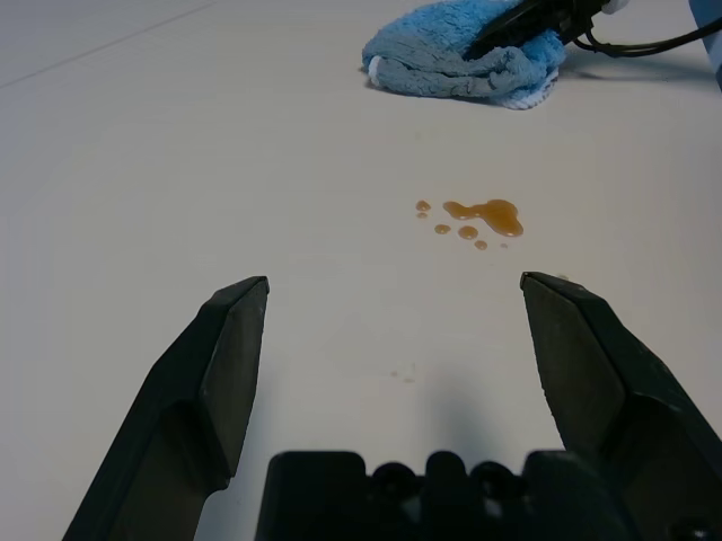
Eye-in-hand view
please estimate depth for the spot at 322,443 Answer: 16.1 cm.
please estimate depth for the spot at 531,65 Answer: 35.6 cm.
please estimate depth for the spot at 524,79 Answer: 35.6 cm.
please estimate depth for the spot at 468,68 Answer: 36.6 cm.
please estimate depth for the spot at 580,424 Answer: 9.0 cm.
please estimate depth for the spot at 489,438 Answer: 16.4 cm.
